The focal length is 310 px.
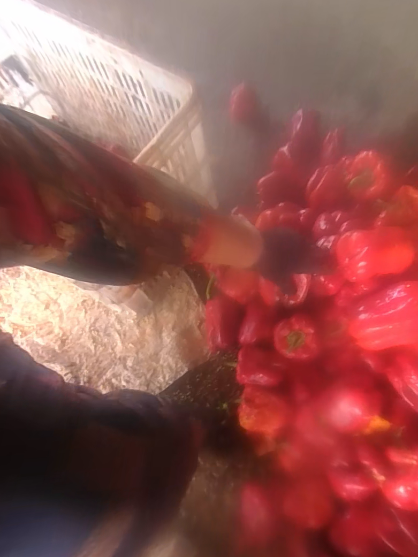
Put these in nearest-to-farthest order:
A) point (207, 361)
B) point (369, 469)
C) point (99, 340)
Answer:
point (369, 469), point (207, 361), point (99, 340)

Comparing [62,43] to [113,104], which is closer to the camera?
[62,43]

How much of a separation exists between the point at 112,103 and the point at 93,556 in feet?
2.374

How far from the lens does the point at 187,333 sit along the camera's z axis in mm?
644

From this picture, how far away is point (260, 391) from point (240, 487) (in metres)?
0.187

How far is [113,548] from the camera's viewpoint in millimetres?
161

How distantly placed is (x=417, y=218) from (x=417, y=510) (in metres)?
0.492

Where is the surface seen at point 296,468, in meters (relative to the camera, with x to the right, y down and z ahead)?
(0.151, 0.331, 0.466)

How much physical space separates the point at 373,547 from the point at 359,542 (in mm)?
20

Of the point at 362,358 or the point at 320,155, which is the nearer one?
the point at 362,358

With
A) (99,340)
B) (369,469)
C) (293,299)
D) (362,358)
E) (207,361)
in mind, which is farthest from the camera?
(99,340)

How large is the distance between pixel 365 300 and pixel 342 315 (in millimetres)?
58

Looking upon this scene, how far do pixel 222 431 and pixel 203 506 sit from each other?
0.137 m

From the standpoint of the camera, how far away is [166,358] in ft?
2.054

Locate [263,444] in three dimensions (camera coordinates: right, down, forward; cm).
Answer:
(10.2, 31.7, 52.6)

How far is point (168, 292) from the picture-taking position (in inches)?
27.05

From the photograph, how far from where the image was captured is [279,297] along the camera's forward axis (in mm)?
551

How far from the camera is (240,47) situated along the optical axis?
133.9 cm

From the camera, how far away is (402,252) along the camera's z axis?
0.455 metres

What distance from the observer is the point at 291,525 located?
423 millimetres

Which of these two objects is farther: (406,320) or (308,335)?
(308,335)

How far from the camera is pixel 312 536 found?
39.7cm

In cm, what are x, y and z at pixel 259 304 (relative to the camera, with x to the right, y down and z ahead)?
(9.8, 5.6, 57.2)
